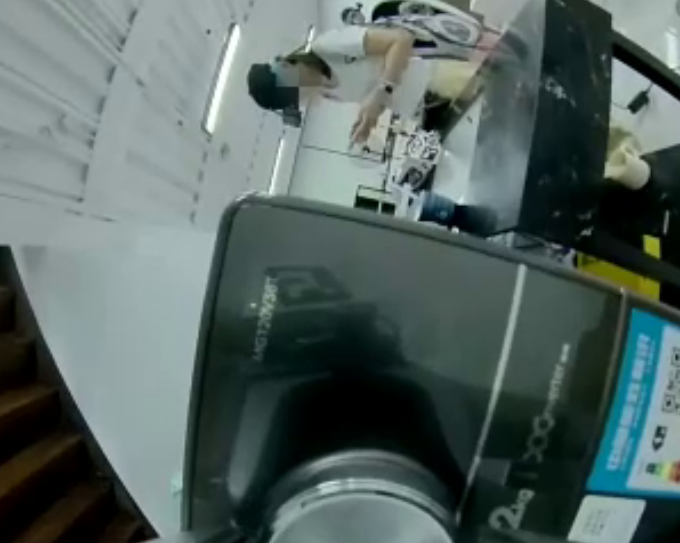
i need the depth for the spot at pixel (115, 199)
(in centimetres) 236.7cm
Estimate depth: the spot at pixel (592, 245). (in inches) 19.6in
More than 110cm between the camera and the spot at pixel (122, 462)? yes
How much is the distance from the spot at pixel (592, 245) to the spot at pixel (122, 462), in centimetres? 203.7cm
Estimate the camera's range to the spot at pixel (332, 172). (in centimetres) 657.1cm
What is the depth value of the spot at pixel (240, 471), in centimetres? 9.6cm
